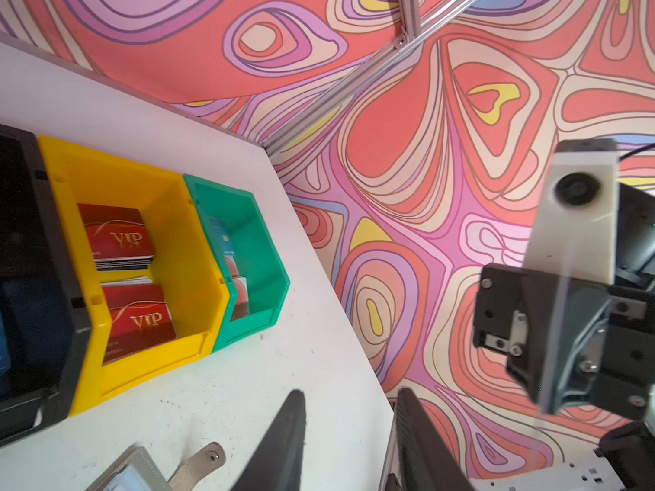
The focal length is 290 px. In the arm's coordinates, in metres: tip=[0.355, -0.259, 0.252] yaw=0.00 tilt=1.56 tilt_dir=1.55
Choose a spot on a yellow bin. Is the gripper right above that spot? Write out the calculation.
Yellow bin: pixel (199, 255)
Where the gripper would land: below the picture
Offset right in the picture ≈ -0.030 m
Offset up in the picture ≈ 0.202 m
Picture right, in the arm's axes = (cos(yaw), sin(yaw)) = (cos(0.00), sin(0.00)) = (1.000, 0.000)
Picture up, in the arm's axes = (-sin(yaw), cos(yaw)) = (0.000, 1.000)
Move = offset right × picture right + offset up × picture up = -0.030 × (1.000, 0.000) + 0.202 × (0.000, 1.000) = (-0.030, 0.202) m
Target = tip + move = (0.355, -0.259) + (-0.030, 0.202) = (0.325, -0.057) m
Distance to move = √((-0.030)² + 0.202²) = 0.204 m
Lined up (within 0.02 m)? 0.204 ≥ 0.02, so no
